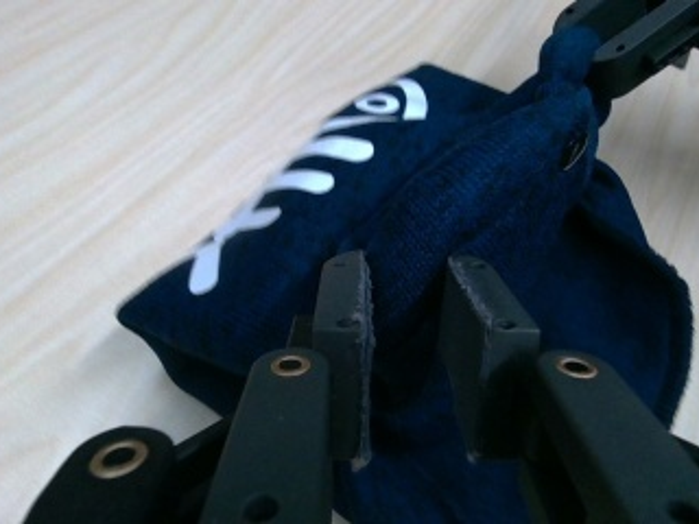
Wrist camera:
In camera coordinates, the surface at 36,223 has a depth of 0.211 metres.
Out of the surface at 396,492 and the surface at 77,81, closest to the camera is the surface at 396,492.
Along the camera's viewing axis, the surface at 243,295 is 0.139 metres out.
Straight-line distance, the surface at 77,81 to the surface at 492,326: 0.273 metres.
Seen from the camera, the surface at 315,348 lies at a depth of 0.078 metres.
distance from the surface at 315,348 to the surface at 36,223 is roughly 0.190 metres
